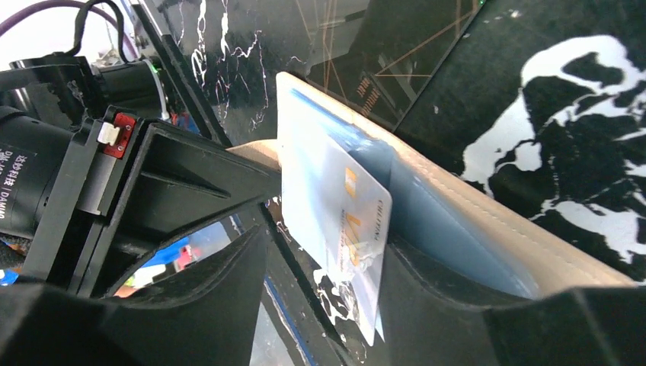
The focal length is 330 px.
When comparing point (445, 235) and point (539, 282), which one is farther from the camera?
point (445, 235)

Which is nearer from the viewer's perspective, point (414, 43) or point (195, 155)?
point (414, 43)

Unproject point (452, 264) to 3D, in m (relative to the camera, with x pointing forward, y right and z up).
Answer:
(0.104, 0.041, -0.025)

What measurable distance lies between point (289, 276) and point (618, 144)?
248 mm

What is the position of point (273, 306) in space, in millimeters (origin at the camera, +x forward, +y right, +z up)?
(342, -52, -125)

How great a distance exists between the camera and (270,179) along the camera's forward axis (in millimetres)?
194

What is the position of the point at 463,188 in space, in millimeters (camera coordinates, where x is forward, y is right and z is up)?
(102, 43, -1)

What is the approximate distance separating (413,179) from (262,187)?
0.10 m

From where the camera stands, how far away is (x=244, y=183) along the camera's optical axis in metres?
0.19

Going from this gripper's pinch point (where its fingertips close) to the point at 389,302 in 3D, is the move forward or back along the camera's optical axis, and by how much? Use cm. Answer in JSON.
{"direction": "back", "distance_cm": 3.3}

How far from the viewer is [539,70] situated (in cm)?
7.9

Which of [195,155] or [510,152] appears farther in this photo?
[195,155]

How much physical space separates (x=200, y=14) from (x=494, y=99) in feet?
0.72

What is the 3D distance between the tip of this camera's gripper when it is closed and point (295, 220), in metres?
0.05

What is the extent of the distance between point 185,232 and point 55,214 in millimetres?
57

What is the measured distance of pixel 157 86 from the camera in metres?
0.34

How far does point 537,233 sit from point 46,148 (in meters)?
0.20

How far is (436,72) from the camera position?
4.03 inches

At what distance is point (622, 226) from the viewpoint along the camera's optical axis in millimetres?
77

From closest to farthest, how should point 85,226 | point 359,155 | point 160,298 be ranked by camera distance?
point 160,298 < point 359,155 < point 85,226

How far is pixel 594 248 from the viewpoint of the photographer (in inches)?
3.28

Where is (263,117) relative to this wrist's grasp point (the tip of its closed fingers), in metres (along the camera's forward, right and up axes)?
(0.061, -0.036, 0.063)

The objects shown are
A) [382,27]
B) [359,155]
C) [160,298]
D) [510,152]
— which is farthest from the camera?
[359,155]

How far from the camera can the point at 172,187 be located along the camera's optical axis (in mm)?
173

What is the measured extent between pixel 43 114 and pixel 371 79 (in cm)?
30.0

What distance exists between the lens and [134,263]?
166 millimetres

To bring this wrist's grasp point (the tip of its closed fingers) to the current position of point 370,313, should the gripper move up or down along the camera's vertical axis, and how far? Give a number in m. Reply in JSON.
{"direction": "down", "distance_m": 0.039}
